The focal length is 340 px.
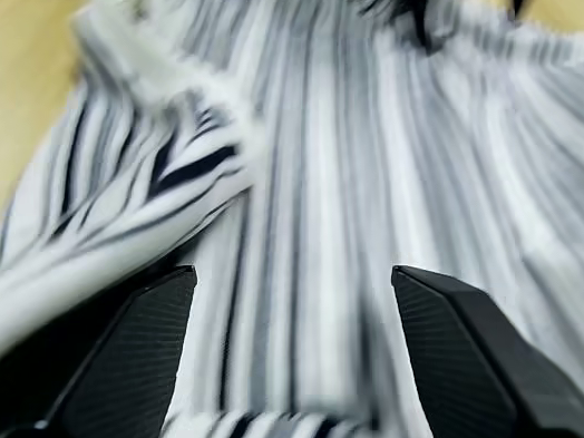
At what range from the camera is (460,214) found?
0.181m

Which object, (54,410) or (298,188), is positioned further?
(298,188)

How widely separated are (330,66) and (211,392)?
213 mm

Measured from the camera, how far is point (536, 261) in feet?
0.545

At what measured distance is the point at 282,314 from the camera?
0.125 meters

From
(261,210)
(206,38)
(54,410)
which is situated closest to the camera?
(54,410)

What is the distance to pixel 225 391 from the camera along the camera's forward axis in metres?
0.108

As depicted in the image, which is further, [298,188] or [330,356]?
[298,188]

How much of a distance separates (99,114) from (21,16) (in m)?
0.106

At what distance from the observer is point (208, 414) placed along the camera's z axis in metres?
0.104

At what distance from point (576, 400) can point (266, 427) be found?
0.083 m

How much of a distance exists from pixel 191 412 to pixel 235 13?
0.253 metres

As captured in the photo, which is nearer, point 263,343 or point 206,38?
point 263,343

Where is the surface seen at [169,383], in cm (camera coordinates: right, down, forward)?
(-3.1, 4.2, 8.4)

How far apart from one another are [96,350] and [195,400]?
64mm

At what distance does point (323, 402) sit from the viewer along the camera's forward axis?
110 millimetres

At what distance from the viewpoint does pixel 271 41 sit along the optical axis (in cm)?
24.4

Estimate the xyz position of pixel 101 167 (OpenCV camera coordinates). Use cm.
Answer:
(-8.0, -2.1, 14.8)

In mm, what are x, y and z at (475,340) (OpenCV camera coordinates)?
(32, 21, 57)

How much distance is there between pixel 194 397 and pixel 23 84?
0.175 m

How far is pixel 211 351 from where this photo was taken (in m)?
0.115

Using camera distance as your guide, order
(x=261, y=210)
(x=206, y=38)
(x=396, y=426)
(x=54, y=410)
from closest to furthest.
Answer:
(x=54, y=410), (x=396, y=426), (x=261, y=210), (x=206, y=38)

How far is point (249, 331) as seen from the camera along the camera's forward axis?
12.0cm
